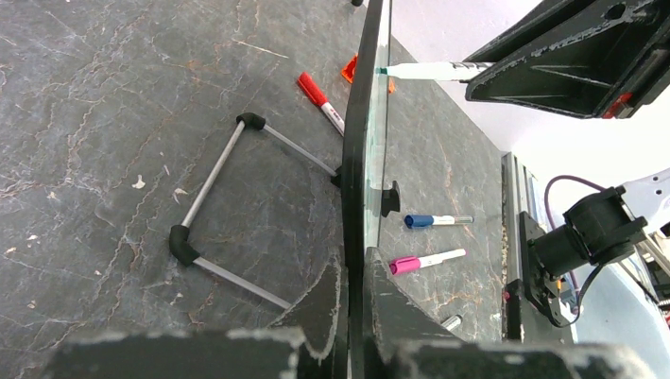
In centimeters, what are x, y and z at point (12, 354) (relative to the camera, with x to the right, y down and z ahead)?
(-13.6, 7.0, 17.9)

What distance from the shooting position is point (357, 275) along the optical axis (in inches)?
4.46

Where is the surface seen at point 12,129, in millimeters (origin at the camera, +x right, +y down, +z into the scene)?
(-174, -32, 234)

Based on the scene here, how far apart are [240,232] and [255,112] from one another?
128 mm

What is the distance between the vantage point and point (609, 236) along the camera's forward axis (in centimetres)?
48.3

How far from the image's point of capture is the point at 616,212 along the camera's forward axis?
48.7 centimetres

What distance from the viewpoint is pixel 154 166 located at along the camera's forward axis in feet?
0.902

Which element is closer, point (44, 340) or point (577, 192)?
point (44, 340)

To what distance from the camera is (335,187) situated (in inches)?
15.12

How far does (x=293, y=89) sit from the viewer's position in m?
0.431

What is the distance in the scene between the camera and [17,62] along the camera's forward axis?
258 millimetres

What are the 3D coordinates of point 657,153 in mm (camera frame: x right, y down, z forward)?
(617, -70, 739)

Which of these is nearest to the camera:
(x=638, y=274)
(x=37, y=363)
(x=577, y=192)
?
(x=37, y=363)

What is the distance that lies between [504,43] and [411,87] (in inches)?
17.34

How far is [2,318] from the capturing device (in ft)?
0.604

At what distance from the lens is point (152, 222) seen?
0.252m

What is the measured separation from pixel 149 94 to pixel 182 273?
0.140 metres

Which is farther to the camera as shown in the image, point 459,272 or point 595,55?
point 459,272

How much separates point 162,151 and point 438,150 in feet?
1.325

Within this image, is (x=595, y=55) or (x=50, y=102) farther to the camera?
(x=50, y=102)

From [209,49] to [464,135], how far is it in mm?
467

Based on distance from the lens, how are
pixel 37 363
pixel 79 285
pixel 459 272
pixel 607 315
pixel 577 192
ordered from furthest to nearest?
pixel 577 192
pixel 607 315
pixel 459 272
pixel 79 285
pixel 37 363
